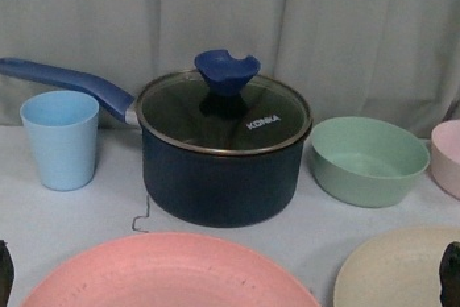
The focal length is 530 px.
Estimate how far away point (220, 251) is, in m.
0.436
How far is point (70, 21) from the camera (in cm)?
54.8
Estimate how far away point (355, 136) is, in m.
0.605
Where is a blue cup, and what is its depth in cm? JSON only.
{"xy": [59, 154], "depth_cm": 51.0}
